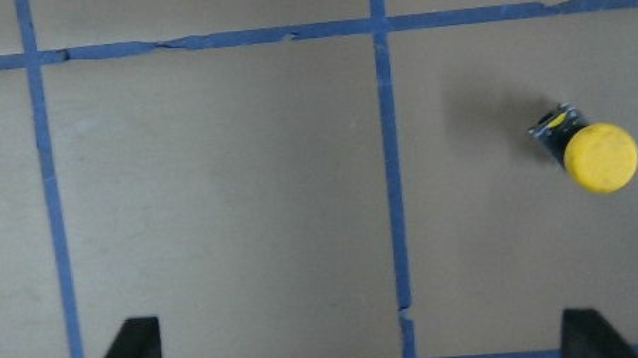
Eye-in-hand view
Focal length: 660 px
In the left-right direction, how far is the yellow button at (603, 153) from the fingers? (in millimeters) 149mm right
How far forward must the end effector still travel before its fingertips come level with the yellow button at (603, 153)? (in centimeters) 20.2cm
